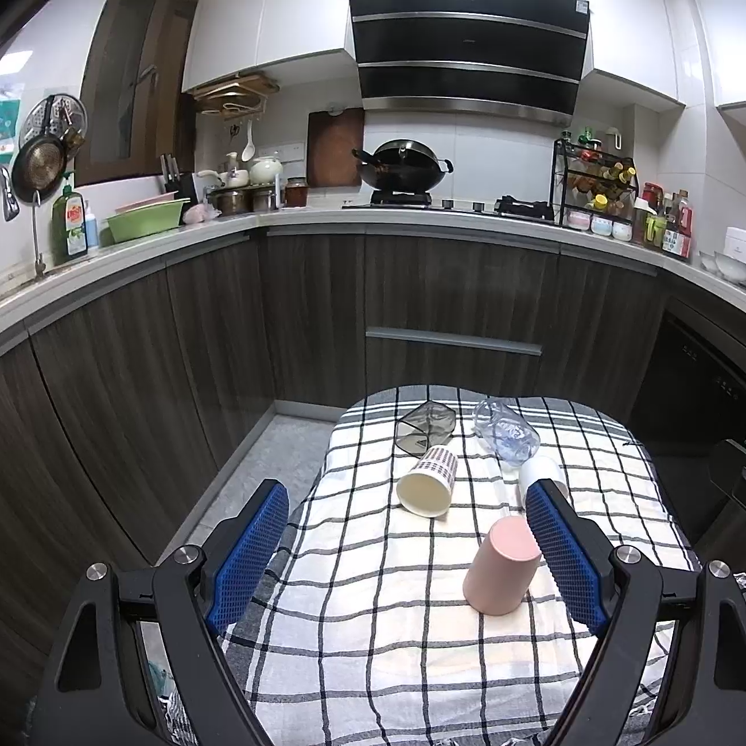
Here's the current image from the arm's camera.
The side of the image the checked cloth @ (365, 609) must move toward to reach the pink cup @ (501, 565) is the right.
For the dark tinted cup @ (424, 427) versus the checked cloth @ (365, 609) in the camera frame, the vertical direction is up.
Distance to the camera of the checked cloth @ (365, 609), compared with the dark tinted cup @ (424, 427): closer.
